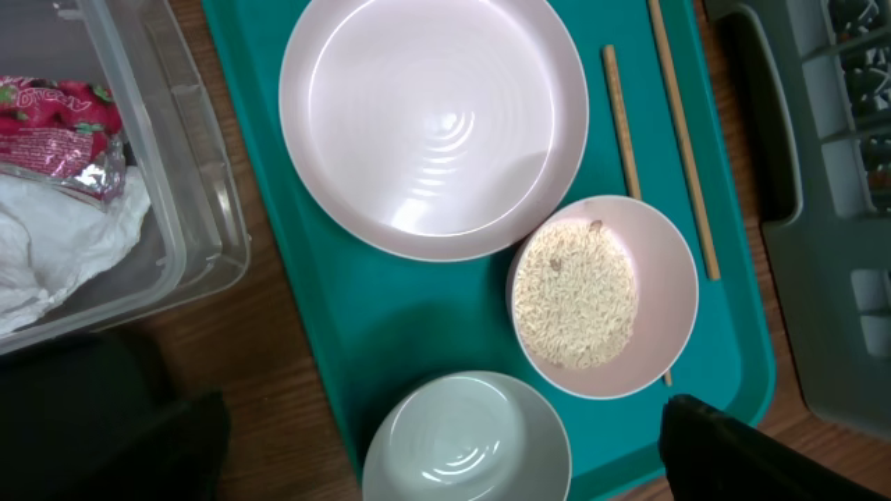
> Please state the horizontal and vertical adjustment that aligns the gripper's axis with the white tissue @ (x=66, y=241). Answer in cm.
20.3 cm left / 2.8 cm down
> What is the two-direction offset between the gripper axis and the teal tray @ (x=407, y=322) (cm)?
2.5 cm left / 9.6 cm down
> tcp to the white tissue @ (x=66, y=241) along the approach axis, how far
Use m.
around 0.146 m
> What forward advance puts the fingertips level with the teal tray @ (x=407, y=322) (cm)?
around 17.0 cm
